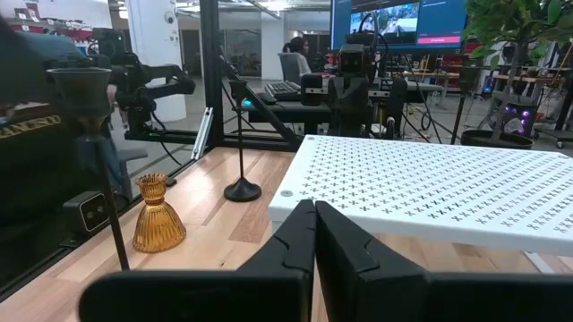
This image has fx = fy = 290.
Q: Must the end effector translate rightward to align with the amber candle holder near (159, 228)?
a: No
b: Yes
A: a: No
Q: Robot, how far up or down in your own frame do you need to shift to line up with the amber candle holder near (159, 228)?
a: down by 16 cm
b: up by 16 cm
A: a: down by 16 cm
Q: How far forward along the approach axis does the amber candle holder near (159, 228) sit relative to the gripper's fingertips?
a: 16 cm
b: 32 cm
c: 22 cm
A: c: 22 cm
